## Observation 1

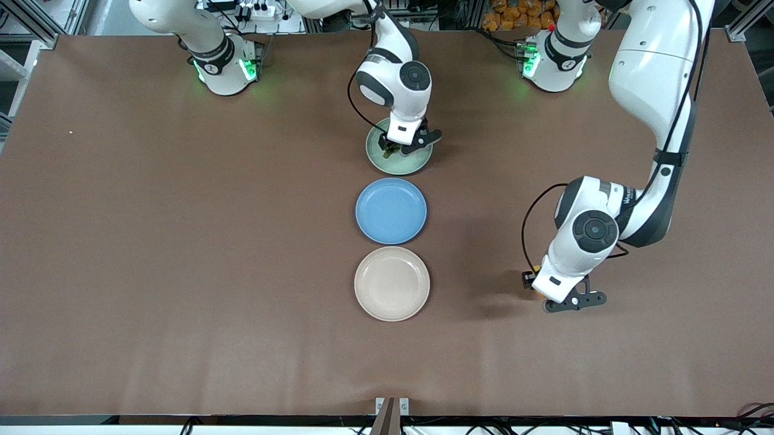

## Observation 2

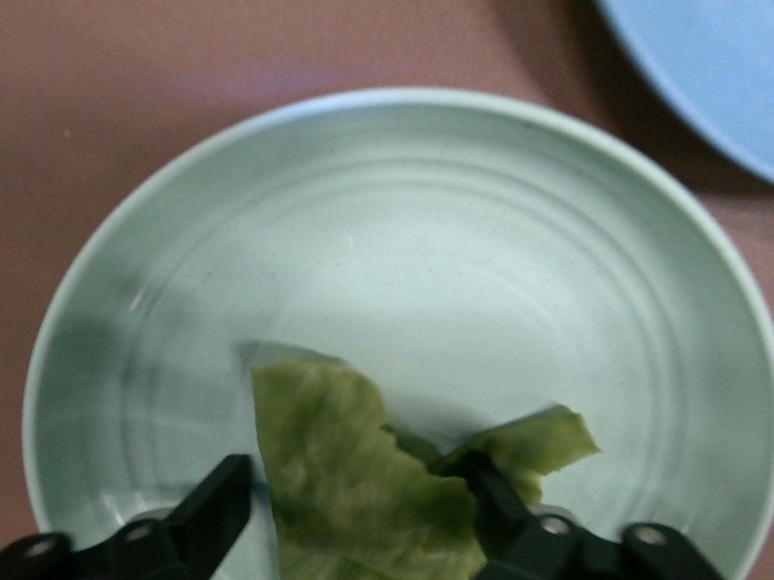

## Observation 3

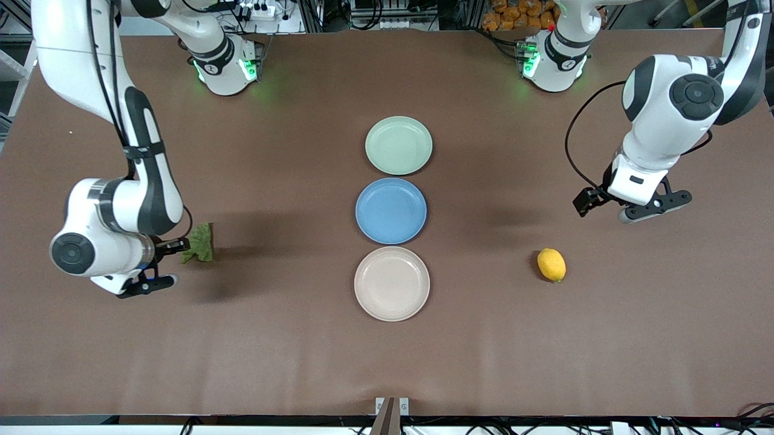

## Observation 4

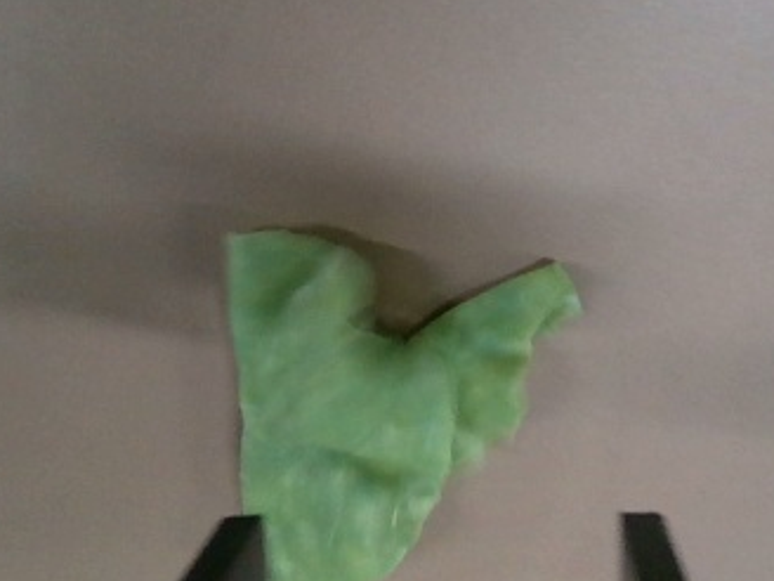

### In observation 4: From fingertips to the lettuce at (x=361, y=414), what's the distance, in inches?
3.1 inches, roughly.

